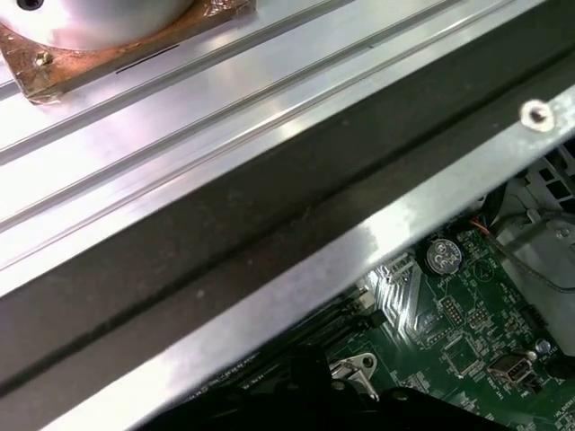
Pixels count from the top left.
Depth estimate for the point at [329, 206], please.
Roughly 0.042 m.
How far into the scene is the point at [545, 199], counting from the camera?
Roughly 0.227 m.
Please compute the straight-line distance between the point at [167, 296] and the point at [100, 112].
About 0.223 m.
What's the camera's distance to the point at [555, 332]?
Around 0.210 m.
Which has the larger distance to the camera, the point at [167, 296] or the point at [514, 334]?
I'd go with the point at [514, 334].
